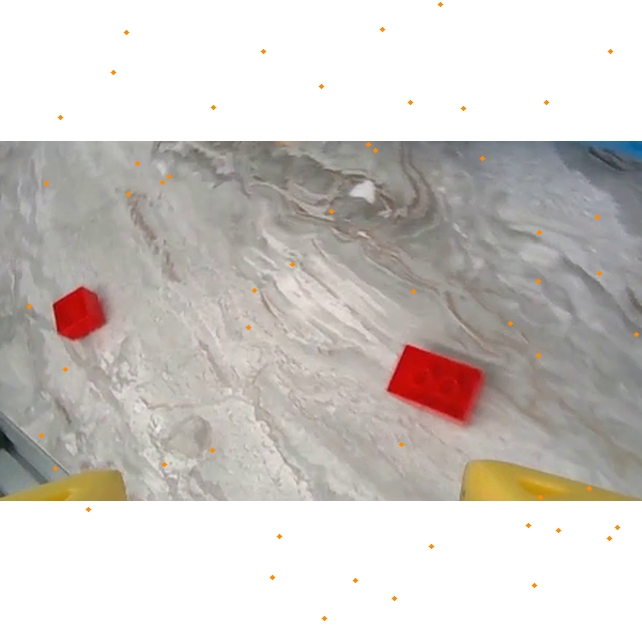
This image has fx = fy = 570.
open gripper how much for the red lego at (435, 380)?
Around 3.2 centimeters across.
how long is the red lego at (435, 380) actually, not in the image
5.0 centimeters end to end.
